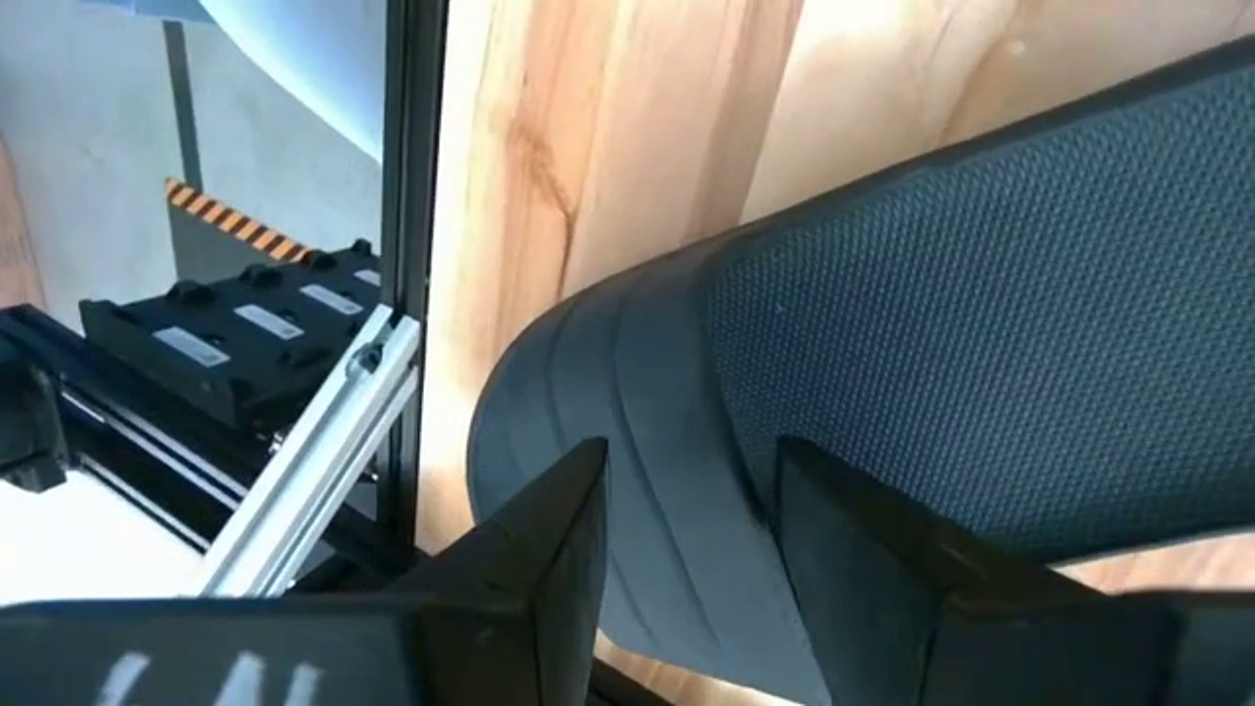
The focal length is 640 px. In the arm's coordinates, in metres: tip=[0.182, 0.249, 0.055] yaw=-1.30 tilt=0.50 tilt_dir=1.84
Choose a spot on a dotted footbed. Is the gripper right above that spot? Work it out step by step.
Dotted footbed: pixel (981, 334)
Where the gripper would land: (726, 436)
Error right in the picture ≈ 0.037 m
Error up in the picture ≈ 0.023 m
Picture right, in the arm's axes = (cos(yaw), sin(yaw)) = (cos(-1.30), sin(-1.30)) = (0.267, -0.964)
Picture up, in the arm's axes = (-sin(yaw), cos(yaw)) = (0.964, 0.267)
Move = error right * picture right + error up * picture up = 0.037 * (0.267, -0.964) + 0.023 * (0.964, 0.267) = (0.032, -0.030) m
New position = tip + move = (0.182, 0.249) + (0.032, -0.030) = (0.214, 0.219) m
Distance to move = sqrt(0.032^2 + (-0.030)^2) = 0.044 m
Lined up (within 0.02 m)? 0.044 >= 0.02, so no
